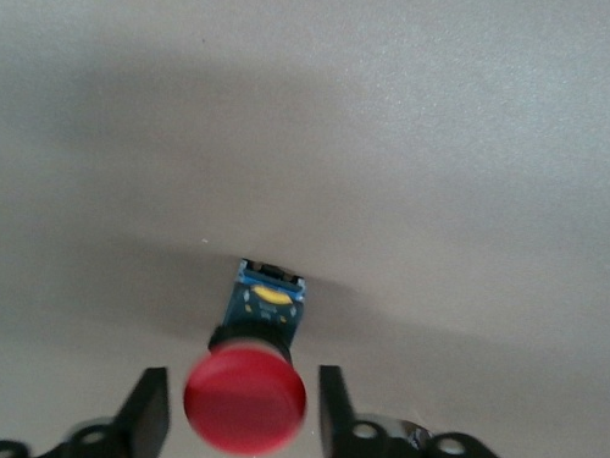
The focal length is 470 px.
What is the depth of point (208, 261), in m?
0.21
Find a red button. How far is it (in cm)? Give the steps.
Position in the image: (243, 399)
Opposite edges: (184, 401), (305, 401)
Size in pixels = 305 - 184 = 121 px
True size ≈ 3.7 cm
Depth = focal length · true size / size in pixels = 470 · 3.7 / 121 = 14.4 cm
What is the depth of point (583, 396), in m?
0.22
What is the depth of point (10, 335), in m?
0.23
